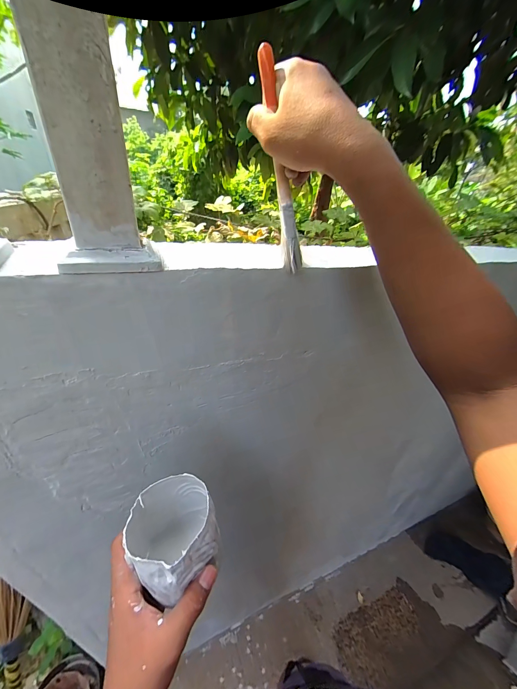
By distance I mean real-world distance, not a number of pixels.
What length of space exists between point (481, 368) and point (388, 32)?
174.0cm

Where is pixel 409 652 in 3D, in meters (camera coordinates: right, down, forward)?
(0.647, 1.320, 1.164)

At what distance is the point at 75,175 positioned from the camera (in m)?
0.241

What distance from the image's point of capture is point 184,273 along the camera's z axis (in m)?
0.311

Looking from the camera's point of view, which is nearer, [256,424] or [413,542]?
[256,424]

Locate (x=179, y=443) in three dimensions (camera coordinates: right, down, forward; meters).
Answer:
(-0.133, 0.167, 0.459)

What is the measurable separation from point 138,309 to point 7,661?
3.890 ft

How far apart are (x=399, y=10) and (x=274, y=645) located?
267.6cm

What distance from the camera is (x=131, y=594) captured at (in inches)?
10.24

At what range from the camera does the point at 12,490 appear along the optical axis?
0.356 metres

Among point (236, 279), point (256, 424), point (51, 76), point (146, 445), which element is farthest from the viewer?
point (256, 424)

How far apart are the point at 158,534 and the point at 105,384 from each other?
19.3cm

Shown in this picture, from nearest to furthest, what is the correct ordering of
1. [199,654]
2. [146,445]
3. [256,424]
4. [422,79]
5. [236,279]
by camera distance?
[236,279] → [146,445] → [256,424] → [199,654] → [422,79]

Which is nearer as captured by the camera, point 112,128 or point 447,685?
point 112,128

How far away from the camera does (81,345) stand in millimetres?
304

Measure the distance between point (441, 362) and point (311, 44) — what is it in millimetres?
2173

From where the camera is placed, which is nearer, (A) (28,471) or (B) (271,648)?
(A) (28,471)

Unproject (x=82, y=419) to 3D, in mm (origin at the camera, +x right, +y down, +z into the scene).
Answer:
(-230, 98, 356)

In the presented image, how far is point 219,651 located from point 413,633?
85.6 centimetres

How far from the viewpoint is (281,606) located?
1221mm

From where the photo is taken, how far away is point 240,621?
116.9 centimetres

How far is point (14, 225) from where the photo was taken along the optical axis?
55.0 centimetres

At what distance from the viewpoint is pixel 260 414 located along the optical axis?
51.6cm
